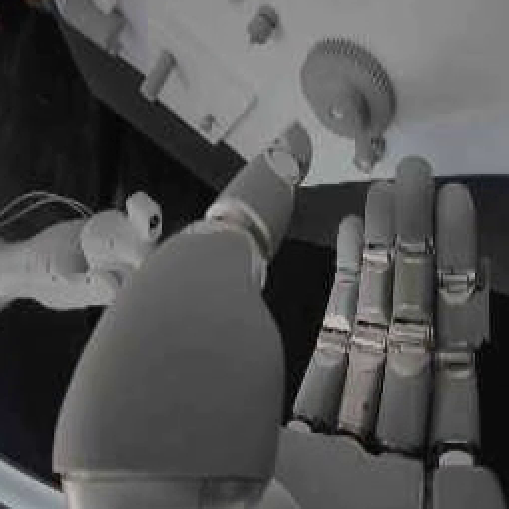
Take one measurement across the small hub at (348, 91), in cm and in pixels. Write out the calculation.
Physical size: about 5.8 cm
Edges: (311, 48), (385, 133)
Size in pixels = sqrt((385 - 311)^2 + (133 - 48)^2) = 113 px
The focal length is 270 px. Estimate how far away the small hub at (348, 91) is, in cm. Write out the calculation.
Depth = focal length * physical size / size in pixels = 270 * 5.8 / 113 = 13.9 cm
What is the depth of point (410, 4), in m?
0.09
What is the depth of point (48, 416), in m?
1.03
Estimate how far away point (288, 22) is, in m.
0.13
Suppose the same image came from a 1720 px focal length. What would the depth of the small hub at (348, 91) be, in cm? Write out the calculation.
Depth = focal length * physical size / size in pixels = 1720 * 5.8 / 113 = 88.3 cm
